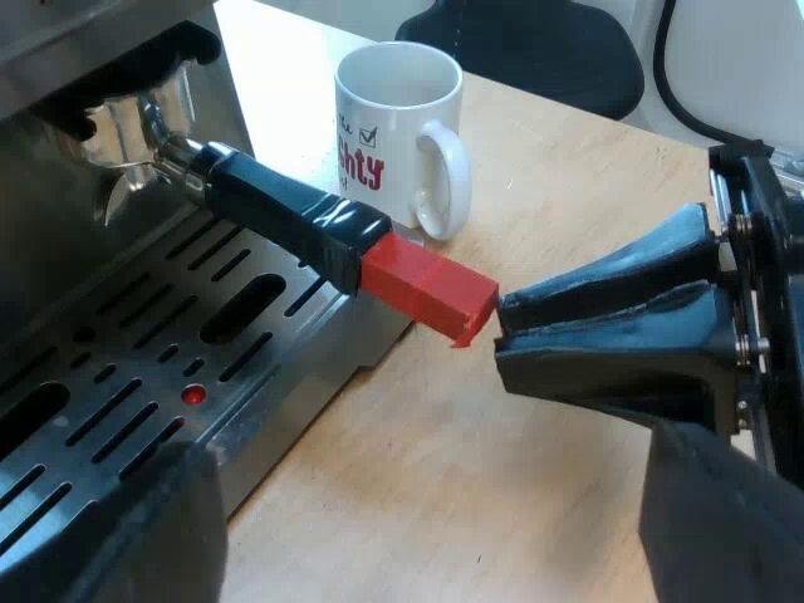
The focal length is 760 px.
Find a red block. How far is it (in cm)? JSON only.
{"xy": [427, 287], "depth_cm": 25.6}
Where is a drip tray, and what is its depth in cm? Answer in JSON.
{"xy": [126, 377], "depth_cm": 35.2}
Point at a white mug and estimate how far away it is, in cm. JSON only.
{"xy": [400, 126], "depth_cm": 45.6}
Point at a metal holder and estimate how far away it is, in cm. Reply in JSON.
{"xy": [126, 132], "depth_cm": 28.7}
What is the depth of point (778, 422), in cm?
20.0
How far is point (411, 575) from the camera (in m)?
0.351
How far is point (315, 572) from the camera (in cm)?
35.0
